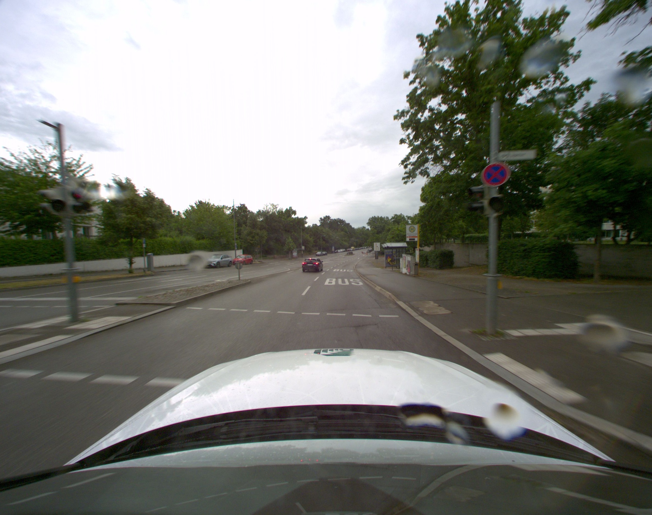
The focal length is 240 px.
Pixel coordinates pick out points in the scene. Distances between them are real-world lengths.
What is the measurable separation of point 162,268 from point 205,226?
15281 mm

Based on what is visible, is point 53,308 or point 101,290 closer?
point 53,308

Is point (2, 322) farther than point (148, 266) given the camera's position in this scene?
No

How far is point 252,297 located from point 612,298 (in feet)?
35.2

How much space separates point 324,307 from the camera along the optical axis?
7293mm

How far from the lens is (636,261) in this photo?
33.3 ft

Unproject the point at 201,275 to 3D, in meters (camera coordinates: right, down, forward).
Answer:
(-9.91, 1.50, 18.75)

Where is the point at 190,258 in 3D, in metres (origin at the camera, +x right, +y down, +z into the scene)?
(-19.99, 0.31, 34.83)

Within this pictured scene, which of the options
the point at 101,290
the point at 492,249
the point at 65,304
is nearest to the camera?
the point at 65,304

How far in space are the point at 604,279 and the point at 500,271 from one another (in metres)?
4.35

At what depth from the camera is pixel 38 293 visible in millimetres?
10489

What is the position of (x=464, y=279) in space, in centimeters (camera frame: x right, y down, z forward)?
(696, 120, 1269)

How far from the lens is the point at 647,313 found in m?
5.13

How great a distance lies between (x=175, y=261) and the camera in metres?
31.9

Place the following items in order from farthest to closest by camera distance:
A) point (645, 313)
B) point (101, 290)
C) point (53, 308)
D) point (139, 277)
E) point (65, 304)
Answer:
point (139, 277) > point (101, 290) > point (65, 304) > point (53, 308) > point (645, 313)

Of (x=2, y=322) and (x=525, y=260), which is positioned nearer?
(x=2, y=322)

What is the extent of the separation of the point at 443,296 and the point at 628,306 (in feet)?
13.2

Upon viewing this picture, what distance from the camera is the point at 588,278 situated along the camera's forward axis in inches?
396

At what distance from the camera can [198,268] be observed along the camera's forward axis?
28.1 metres

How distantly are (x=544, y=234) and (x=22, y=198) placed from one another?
32.9 metres

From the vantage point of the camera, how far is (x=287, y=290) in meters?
10.8

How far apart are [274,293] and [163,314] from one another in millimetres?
4187

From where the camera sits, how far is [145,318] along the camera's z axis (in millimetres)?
5659
